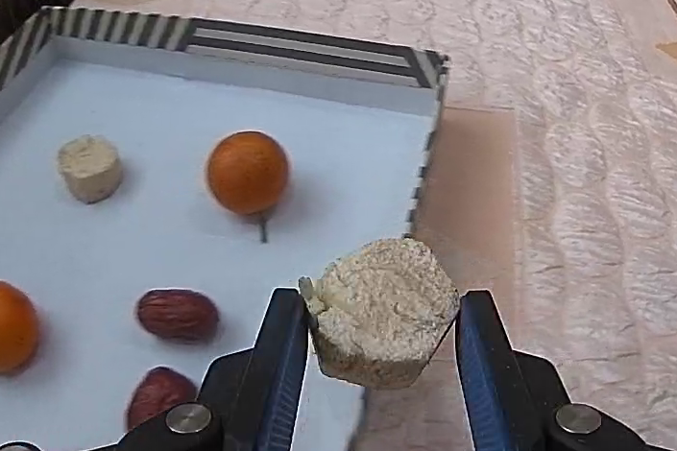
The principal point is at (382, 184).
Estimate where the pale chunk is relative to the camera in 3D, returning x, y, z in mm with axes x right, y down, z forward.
[1, 31, 113]

